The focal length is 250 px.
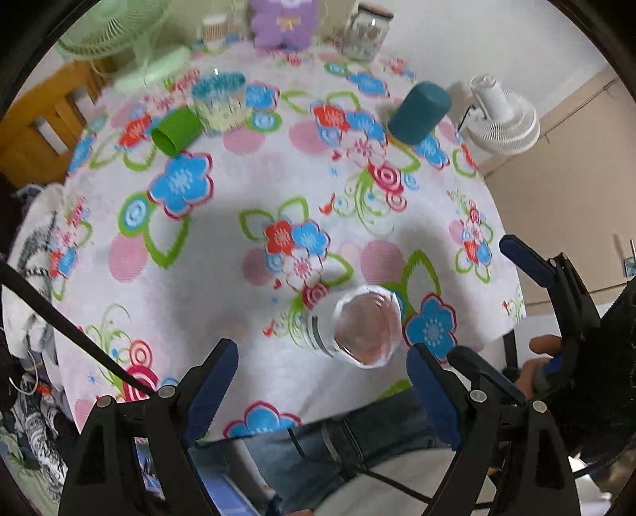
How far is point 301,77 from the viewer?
0.31m

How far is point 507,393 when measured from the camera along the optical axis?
81 millimetres

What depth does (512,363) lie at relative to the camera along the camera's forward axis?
3.460 feet

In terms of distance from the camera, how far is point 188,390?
2.89 inches

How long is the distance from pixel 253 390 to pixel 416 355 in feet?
0.57

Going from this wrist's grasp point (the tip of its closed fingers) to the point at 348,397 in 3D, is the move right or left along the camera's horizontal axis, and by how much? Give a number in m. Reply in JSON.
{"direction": "right", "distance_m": 0.030}

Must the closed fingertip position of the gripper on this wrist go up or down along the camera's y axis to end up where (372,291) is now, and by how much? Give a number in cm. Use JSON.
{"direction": "up", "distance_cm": 2.4}

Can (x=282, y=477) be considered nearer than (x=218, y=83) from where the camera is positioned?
No

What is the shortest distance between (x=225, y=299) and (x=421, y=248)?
0.772 ft

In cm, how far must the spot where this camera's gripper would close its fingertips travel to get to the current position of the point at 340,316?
4.2

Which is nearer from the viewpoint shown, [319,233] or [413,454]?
[319,233]

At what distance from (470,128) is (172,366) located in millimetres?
953

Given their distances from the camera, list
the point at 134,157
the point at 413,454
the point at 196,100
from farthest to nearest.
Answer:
the point at 413,454 > the point at 134,157 > the point at 196,100

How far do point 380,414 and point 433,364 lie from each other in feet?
1.19

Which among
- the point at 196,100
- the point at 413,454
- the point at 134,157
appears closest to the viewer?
the point at 196,100

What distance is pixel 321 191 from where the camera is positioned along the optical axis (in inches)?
10.70

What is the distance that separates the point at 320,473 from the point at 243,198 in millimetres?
442

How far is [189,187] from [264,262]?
12.8cm

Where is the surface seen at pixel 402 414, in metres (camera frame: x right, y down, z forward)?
(0.152, 0.254, 0.383)

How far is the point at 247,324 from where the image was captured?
8.87 inches

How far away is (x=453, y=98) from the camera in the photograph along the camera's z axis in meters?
0.63

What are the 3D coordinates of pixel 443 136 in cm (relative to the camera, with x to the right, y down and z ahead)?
(22.8, -26.1, 35.7)

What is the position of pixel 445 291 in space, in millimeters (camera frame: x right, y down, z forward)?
(160, 19, 284)

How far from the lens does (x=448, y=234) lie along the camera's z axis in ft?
1.00

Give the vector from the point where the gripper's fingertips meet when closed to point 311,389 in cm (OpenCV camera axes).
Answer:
(-0.8, 7.7, 9.6)

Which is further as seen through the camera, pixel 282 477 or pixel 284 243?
pixel 282 477

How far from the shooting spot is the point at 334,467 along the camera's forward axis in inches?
12.88
